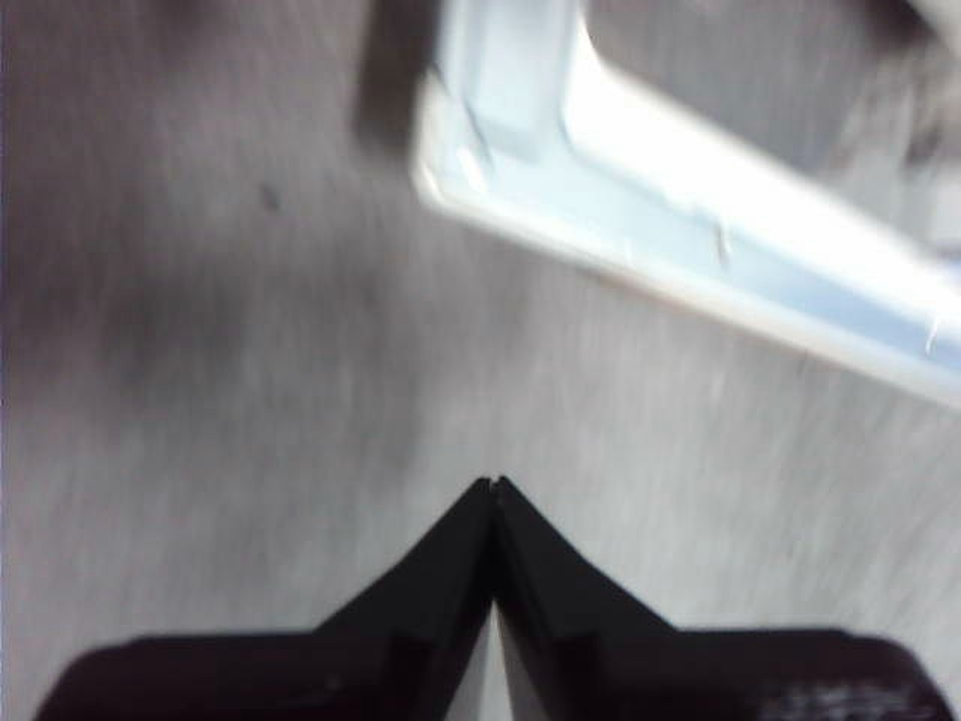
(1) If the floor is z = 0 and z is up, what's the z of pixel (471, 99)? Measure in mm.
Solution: Roughly 46 millimeters
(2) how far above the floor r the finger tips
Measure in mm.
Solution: Roughly 45 millimeters
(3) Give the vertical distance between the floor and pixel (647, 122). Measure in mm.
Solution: Roughly 44 millimeters
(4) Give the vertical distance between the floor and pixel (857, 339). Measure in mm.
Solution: Roughly 46 millimeters
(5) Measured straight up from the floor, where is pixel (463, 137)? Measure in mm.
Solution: Roughly 46 millimeters
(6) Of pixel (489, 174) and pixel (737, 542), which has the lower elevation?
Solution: Pixel (737, 542)
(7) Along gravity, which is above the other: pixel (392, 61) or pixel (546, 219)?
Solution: Pixel (546, 219)
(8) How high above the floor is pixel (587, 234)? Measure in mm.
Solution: Roughly 47 millimeters
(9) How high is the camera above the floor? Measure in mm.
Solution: Roughly 152 millimeters
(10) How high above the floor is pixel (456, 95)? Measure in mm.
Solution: Roughly 46 millimeters
